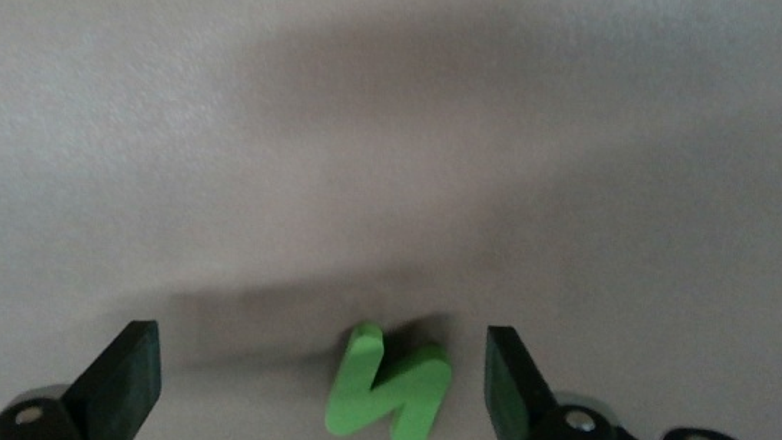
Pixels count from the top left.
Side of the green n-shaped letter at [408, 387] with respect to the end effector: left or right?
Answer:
right
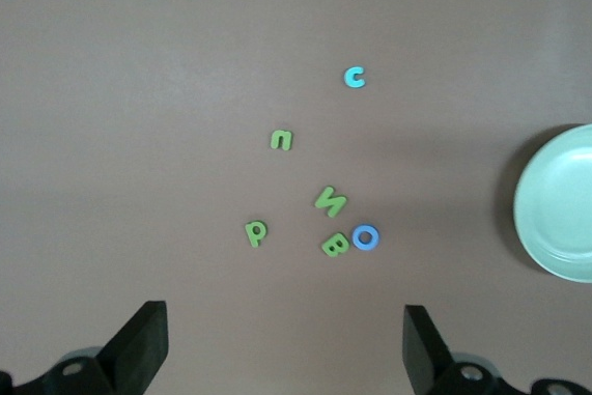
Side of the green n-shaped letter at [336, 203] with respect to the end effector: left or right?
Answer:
right
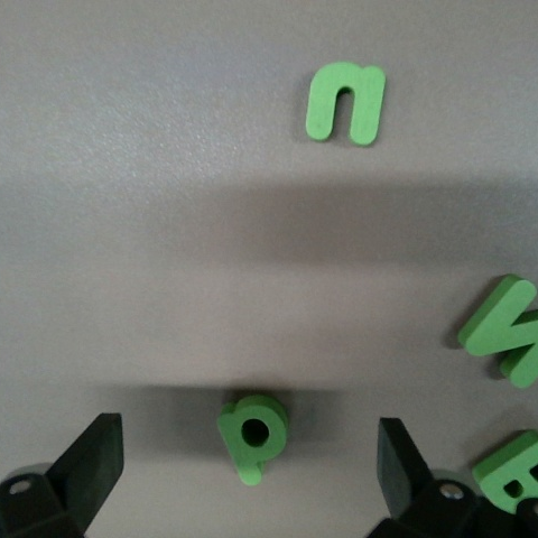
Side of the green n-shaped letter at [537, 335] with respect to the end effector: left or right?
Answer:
right
